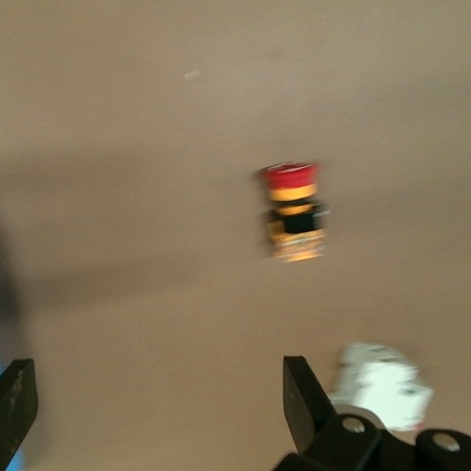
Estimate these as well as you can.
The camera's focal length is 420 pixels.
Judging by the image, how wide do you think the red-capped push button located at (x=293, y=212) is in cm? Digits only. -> 4.8
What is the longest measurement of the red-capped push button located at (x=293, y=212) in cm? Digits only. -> 8.0
